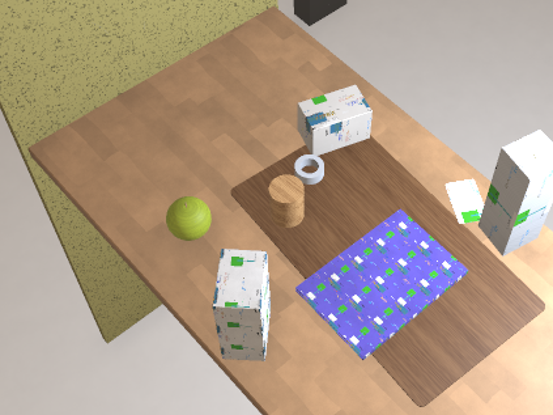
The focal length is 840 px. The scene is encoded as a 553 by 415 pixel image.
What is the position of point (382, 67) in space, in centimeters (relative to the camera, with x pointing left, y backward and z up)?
(-33.7, -266.2, 44.7)

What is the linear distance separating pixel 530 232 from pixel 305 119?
0.424 metres

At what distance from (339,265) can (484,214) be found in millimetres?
253

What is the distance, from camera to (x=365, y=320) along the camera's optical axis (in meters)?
1.290

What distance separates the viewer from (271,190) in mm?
1357

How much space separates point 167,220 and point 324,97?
348 mm

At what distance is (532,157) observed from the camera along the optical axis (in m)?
1.208

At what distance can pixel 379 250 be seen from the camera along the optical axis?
53.51 inches

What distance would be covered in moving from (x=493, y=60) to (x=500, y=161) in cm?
152.7

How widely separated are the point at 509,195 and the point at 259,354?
0.445 meters

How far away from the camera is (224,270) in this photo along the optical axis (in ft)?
3.836

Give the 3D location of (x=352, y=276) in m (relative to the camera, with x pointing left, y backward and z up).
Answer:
(-0.120, -1.333, -0.110)

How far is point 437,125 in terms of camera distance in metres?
2.521

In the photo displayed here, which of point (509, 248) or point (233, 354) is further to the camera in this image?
point (509, 248)

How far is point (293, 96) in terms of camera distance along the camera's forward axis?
157.0 centimetres

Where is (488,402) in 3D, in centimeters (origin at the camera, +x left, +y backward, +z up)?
(-31.1, -122.0, -28.7)

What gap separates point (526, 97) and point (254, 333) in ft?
5.527

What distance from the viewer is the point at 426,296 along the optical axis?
130.9cm

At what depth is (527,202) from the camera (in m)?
1.240
